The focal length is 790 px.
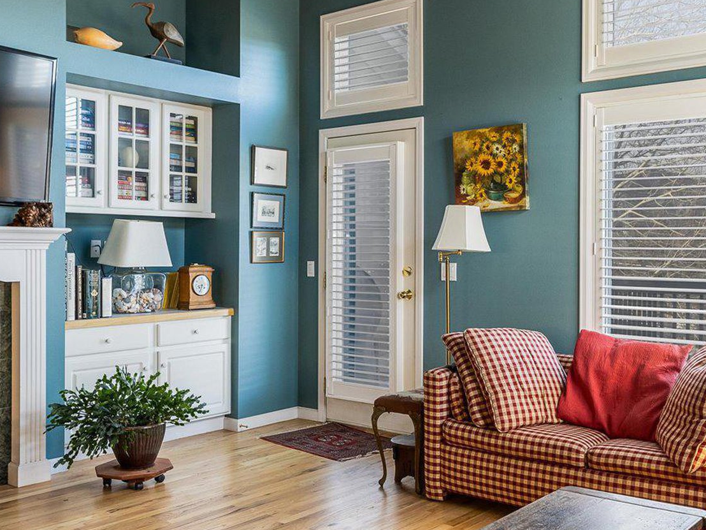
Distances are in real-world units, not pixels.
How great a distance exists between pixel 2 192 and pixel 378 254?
7.59 ft

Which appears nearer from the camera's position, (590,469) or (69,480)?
(590,469)

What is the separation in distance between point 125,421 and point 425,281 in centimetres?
205

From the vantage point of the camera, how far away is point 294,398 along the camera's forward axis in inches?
233

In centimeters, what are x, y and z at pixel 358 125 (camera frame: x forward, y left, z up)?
(554, -5, 97)

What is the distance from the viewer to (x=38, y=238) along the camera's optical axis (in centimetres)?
430

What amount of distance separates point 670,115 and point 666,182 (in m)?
0.35

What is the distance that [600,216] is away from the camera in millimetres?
4364

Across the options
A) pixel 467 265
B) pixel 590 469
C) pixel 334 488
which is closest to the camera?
pixel 590 469

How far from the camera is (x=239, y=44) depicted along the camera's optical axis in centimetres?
544

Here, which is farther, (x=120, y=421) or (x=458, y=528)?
(x=120, y=421)

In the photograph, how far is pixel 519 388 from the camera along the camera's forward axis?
379 centimetres

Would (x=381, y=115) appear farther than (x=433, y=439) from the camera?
Yes

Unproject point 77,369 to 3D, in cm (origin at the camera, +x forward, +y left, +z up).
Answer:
(469, 157, -60)

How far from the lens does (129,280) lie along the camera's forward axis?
5300mm

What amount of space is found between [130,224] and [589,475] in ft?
10.2

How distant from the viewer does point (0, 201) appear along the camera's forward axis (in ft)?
14.0

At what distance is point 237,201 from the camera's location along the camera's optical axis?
5466 millimetres

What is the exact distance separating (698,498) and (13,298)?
3446 millimetres

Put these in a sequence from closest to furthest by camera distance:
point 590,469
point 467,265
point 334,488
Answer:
point 590,469 → point 334,488 → point 467,265

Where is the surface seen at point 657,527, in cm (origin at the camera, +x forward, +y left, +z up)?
(208, -83, -71)

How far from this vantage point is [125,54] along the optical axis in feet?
16.5

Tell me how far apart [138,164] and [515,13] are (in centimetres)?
257
